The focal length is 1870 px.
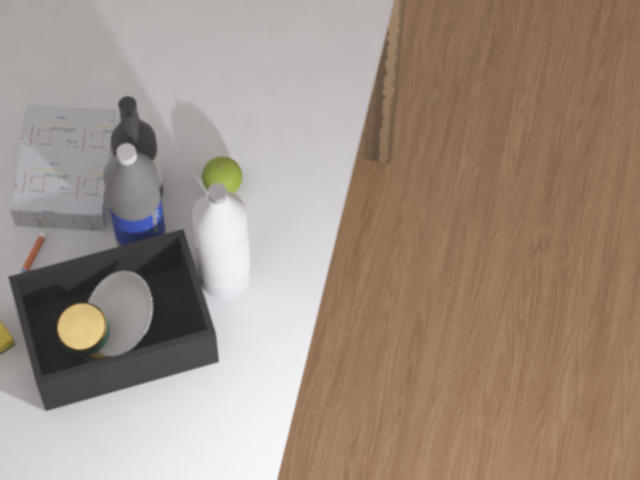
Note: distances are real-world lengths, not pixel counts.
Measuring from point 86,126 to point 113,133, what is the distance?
7.03 inches

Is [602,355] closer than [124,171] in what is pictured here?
No

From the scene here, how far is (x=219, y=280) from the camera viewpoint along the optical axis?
123.05 inches

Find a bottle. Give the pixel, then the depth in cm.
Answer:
(221, 242), 299.6 cm

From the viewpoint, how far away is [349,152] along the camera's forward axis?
332.1 centimetres

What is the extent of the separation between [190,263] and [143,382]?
0.22 m

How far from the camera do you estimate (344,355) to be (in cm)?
396.6

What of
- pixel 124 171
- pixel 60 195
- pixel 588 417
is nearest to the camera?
pixel 124 171

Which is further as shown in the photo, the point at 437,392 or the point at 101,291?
the point at 437,392

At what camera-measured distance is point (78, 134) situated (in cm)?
326.2

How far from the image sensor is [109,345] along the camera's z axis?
10.169 feet

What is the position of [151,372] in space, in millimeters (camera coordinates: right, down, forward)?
(-279, 219, 3090)

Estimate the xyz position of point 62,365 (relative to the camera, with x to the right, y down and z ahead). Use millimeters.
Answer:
(-432, 211, 3132)

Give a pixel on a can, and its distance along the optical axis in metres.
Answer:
(83, 329), 3.068 metres

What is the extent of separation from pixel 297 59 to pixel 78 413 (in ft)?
2.55

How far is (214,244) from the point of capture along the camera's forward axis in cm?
300.4

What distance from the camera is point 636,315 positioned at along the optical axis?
13.166ft

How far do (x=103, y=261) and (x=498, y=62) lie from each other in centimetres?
148.2

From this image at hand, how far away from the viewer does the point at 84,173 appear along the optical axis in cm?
322.8
